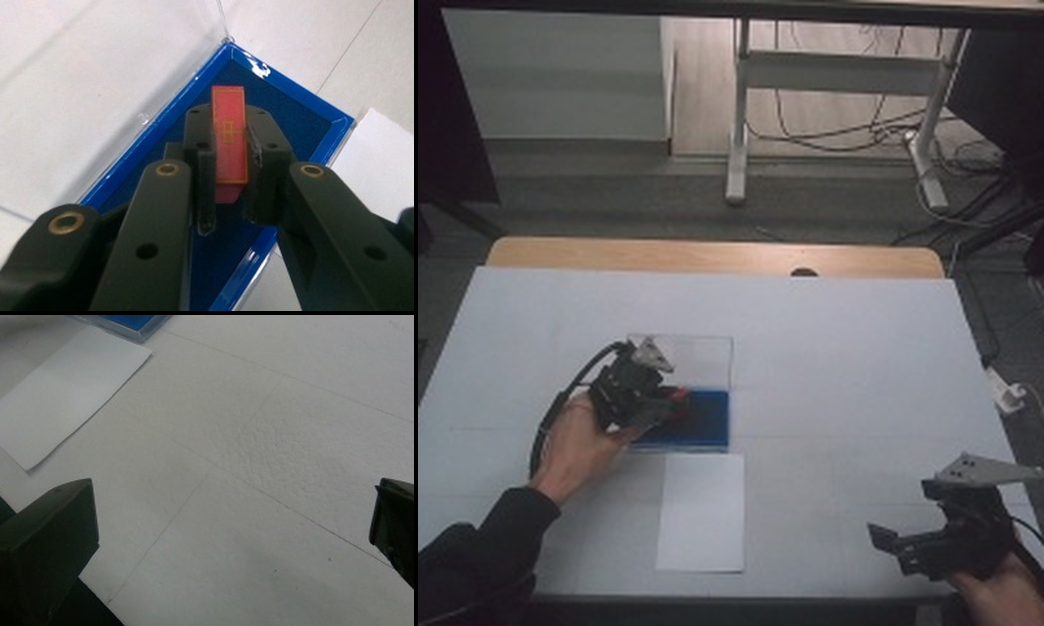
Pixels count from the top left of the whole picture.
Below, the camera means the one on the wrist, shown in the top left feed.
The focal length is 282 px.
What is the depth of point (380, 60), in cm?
17.8
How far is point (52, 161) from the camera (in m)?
0.15
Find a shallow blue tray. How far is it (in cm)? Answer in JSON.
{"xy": [313, 122], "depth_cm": 14.7}
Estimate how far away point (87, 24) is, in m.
0.18
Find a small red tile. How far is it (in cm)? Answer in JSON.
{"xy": [229, 129], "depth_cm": 10.2}
